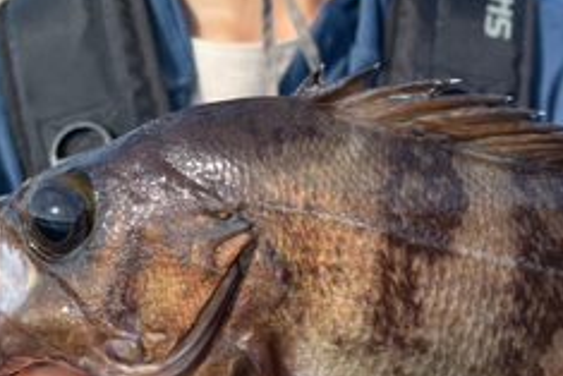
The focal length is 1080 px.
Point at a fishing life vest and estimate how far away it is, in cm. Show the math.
Position in the image: (120, 68)
Edges: (1, 68), (533, 5)
Span in pixels = sqrt((533 - 1)^2 + (68 - 5)^2) = 536 px
Real span: about 27.4 cm
Distance from the camera = focal length * real span / span in pixels = 1080 * 27.4 / 536 = 55.2 cm
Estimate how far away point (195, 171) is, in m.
0.369
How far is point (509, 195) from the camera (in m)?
0.394
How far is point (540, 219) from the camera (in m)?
0.394
